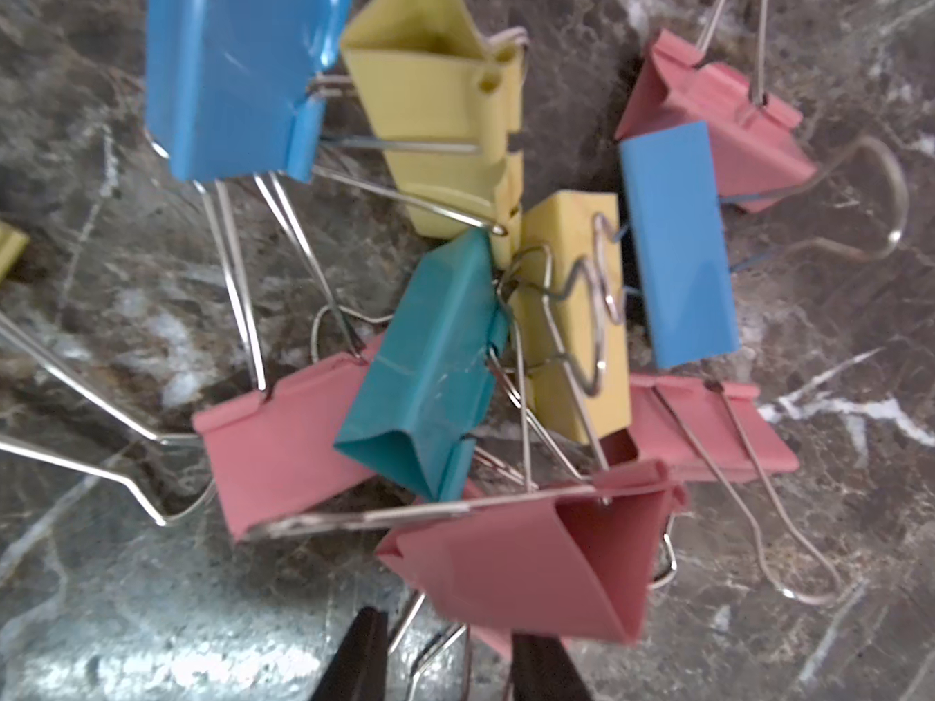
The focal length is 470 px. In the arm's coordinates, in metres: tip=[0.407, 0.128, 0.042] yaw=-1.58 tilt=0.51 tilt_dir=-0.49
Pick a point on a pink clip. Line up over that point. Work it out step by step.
Pink clip: pixel (525, 564)
Going straight down, the gripper lands at: (419, 574)
Offset right in the picture: about 0.004 m
Offset up in the picture: about 0.026 m
Picture right, in the arm's axes = (cos(yaw), sin(yaw)) = (cos(-1.58), sin(-1.58)) = (-0.009, -1.000)
Picture up, in the arm's axes = (-sin(yaw), cos(yaw)) = (1.000, -0.009)
Move = offset right * picture right + offset up * picture up = 0.004 * (-0.009, -1.000) + 0.026 * (1.000, -0.009) = (0.026, -0.004) m
Goal = tip + move = (0.407, 0.128) + (0.026, -0.004) = (0.433, 0.124) m
Length of the move = sqrt(0.026^2 + (-0.004)^2) = 0.026 m
Lined up before the move (within 0.02 m)? 0.026 >= 0.02, so no
